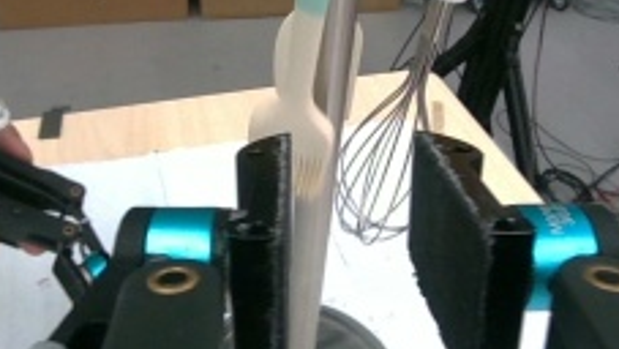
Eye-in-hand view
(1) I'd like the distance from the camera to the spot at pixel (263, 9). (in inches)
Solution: about 80.4 in
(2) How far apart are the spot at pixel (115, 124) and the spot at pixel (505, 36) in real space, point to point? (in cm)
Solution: about 112.5 cm
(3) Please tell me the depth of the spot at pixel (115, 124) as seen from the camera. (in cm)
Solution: about 60.1 cm
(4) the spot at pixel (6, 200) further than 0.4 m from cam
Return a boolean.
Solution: false
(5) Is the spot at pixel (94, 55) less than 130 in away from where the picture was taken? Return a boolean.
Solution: true
